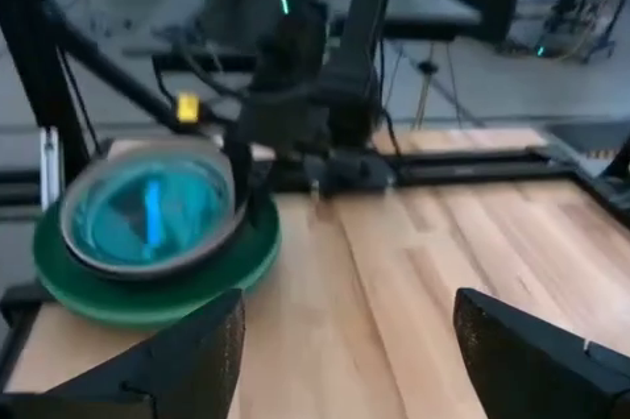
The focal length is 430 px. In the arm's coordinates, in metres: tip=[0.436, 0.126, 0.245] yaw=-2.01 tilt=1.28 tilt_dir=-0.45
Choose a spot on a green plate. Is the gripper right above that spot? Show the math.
Green plate: pixel (144, 305)
Going straight down, the gripper lands: below the picture
Offset right in the picture ≈ -0.157 m
Offset up in the picture ≈ 0.185 m
Picture right, in the arm's axes = (cos(yaw), sin(yaw)) = (cos(-2.01), sin(-2.01)) = (-0.425, -0.905)
Picture up, in the arm's axes = (-sin(yaw), cos(yaw)) = (0.905, -0.425)
Move = offset right × picture right + offset up × picture up = -0.157 × (-0.425, -0.905) + 0.185 × (0.905, -0.425) = (0.234, 0.063) m
New position = tip + move = (0.436, 0.126) + (0.234, 0.063) = (0.670, 0.189) m
Length of the move = √(0.234² + 0.063²) = 0.242 m
Lined up (within 0.02 m)? 0.242 ≥ 0.02, so no
